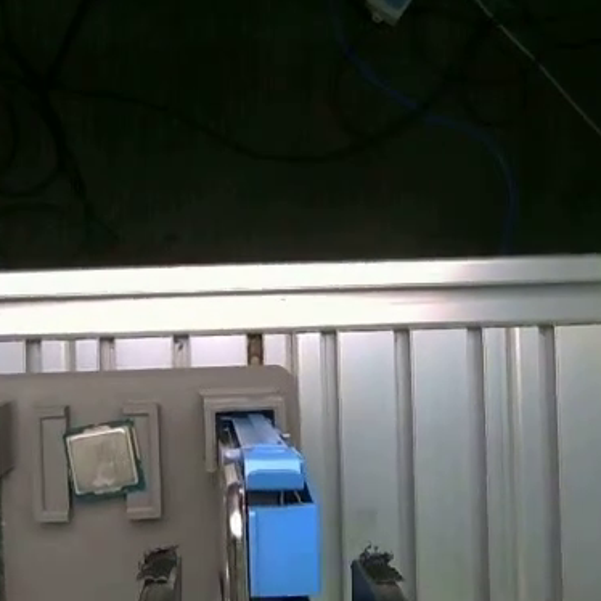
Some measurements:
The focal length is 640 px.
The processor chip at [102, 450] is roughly 34 mm across.
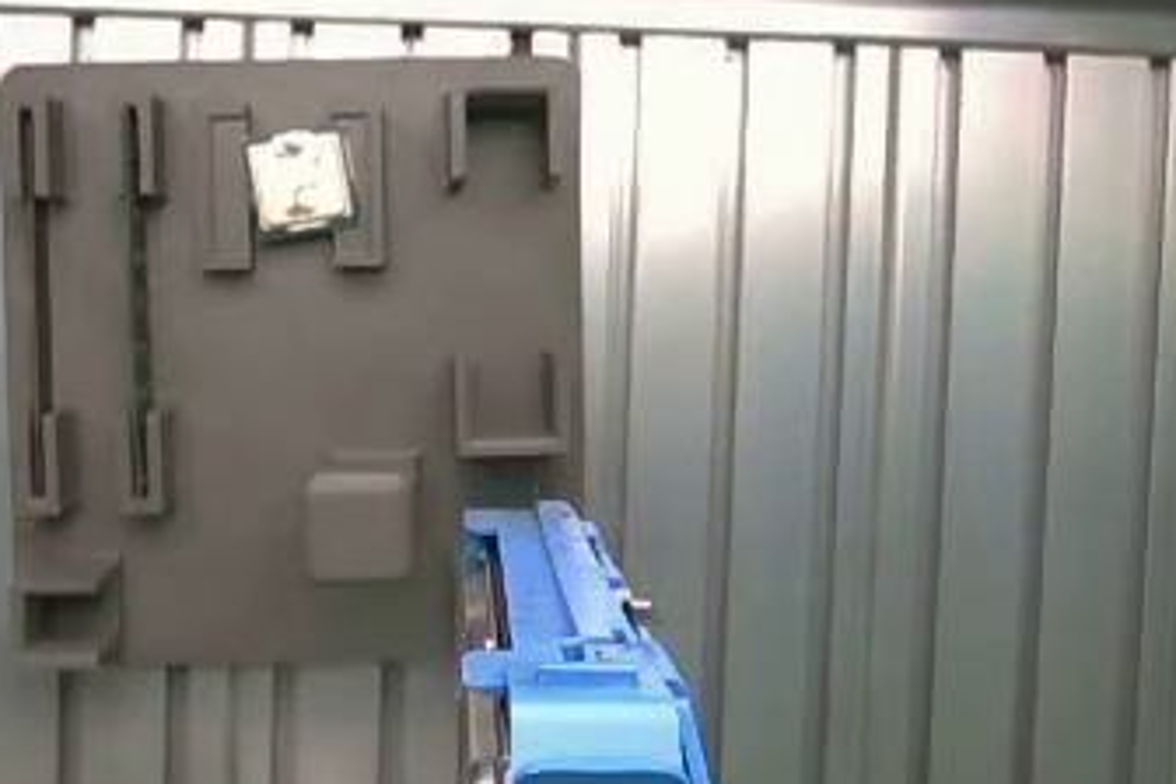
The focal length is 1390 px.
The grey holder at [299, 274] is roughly 204 mm across.
